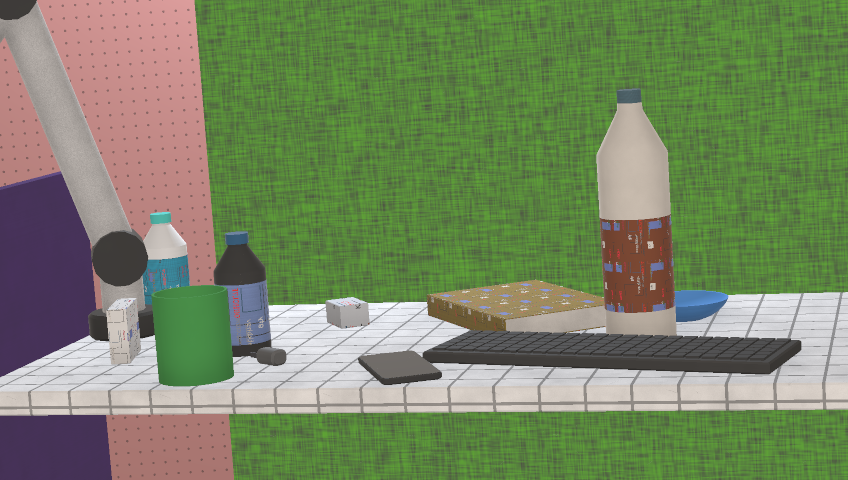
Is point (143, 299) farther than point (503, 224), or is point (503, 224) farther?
point (503, 224)

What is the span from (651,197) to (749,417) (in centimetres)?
79.1

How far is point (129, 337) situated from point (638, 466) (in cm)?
97.6

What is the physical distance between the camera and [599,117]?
295.4 cm

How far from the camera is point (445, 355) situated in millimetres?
2273

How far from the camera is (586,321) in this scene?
243.0cm

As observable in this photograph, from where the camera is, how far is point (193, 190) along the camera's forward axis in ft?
15.881

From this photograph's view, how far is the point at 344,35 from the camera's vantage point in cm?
303.7

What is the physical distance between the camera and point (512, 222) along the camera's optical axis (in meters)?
3.014

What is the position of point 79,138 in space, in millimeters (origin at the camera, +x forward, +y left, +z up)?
(2549, 468, 138)

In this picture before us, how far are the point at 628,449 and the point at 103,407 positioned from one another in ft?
3.469

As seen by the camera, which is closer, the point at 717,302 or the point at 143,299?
the point at 717,302

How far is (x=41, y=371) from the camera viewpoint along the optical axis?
239.7cm

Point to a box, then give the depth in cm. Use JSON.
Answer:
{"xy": [347, 312], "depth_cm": 255.3}

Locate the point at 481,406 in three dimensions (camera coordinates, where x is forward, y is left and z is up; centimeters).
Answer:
(213.7, -6.5, -18.9)

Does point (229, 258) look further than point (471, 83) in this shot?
No

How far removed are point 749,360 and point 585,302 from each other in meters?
0.388

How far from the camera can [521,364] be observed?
2.229 metres
